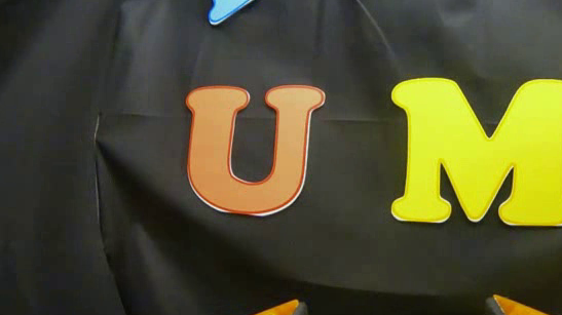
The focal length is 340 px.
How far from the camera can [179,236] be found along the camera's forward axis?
0.690 meters

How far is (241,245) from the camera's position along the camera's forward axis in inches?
24.49

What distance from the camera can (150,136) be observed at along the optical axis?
0.721 meters

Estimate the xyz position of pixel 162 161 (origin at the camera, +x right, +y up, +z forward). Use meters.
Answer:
(-0.268, -0.010, 0.707)

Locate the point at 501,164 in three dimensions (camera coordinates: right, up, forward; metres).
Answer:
(0.348, -0.014, 0.438)

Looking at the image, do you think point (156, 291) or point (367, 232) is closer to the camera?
point (367, 232)

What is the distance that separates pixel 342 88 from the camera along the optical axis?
1.893ft

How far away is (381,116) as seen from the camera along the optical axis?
53.7cm

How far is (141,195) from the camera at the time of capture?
0.716m

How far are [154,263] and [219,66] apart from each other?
1.725ft

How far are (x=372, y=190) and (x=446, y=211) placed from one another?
5.25 inches

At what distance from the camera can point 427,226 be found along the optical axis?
0.501 m

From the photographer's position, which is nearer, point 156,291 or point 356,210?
point 356,210

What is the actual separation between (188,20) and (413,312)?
2.899 feet

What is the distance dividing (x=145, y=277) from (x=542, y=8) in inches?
42.46

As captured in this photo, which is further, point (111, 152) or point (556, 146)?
point (111, 152)

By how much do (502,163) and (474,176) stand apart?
0.181 ft

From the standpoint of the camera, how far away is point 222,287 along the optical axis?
66.5cm

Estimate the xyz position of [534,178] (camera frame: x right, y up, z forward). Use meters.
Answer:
(0.397, -0.040, 0.407)

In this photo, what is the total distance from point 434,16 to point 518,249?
49.9 cm

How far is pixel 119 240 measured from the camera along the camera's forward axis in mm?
734
